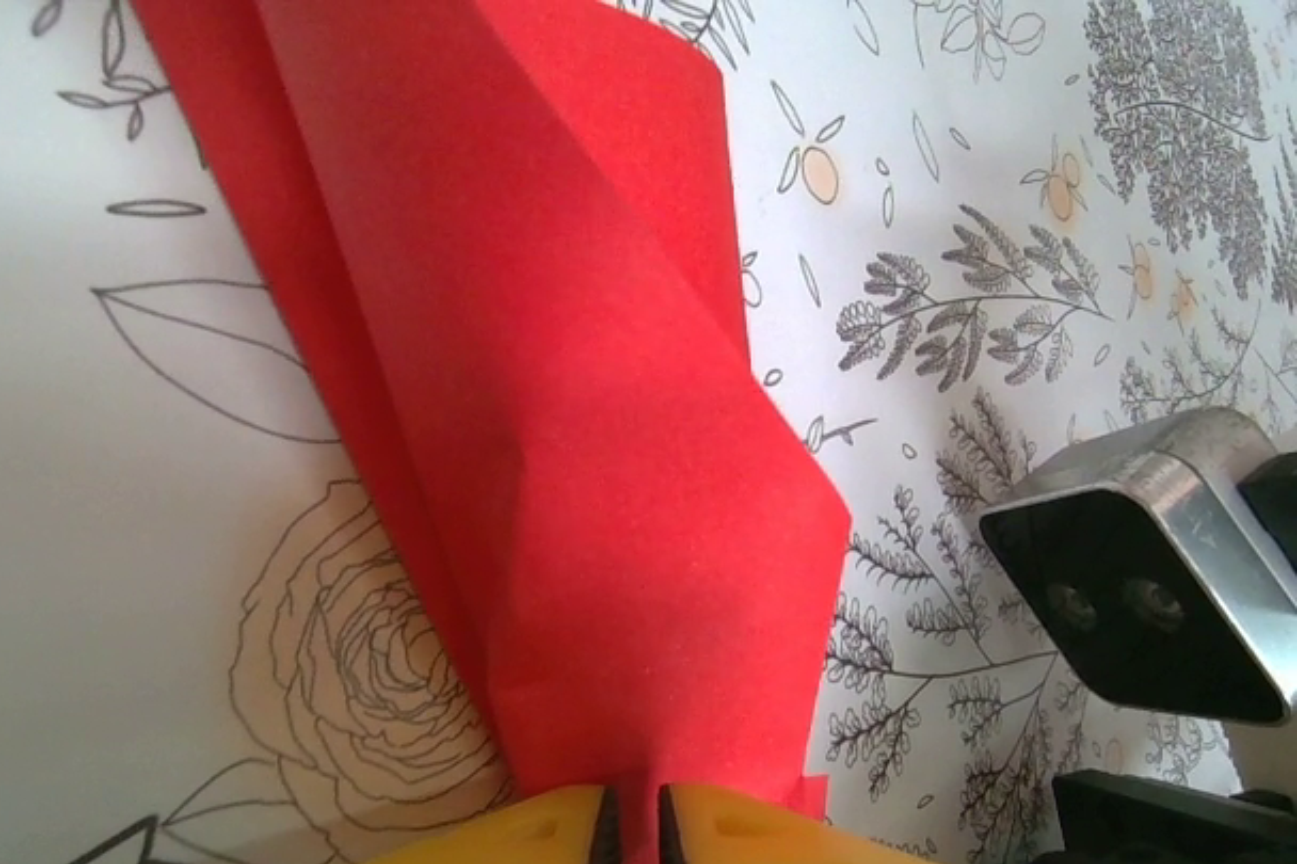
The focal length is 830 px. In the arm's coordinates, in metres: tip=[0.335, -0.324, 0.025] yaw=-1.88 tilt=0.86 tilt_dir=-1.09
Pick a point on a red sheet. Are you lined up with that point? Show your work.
Red sheet: pixel (574, 408)
Where the gripper would land if lowered vertically: (637, 817)
Error right in the picture ~ -0.012 m
Error up in the picture ~ 0.044 m
Picture right, in the arm's axes = (cos(yaw), sin(yaw)) = (cos(-1.88), sin(-1.88)) = (-0.304, -0.953)
Picture up, in the arm's axes = (-sin(yaw), cos(yaw)) = (0.953, -0.304)
Move = error right * picture right + error up * picture up = -0.012 * (-0.304, -0.953) + 0.044 * (0.953, -0.304) = (0.046, -0.002) m
Target = tip + move = (0.335, -0.324) + (0.046, -0.002) = (0.381, -0.326) m
Length of the move = sqrt(0.046**2 + (-0.002)**2) = 0.046 m
Lined up (within 0.02 m)? 0.046 >= 0.02, so no
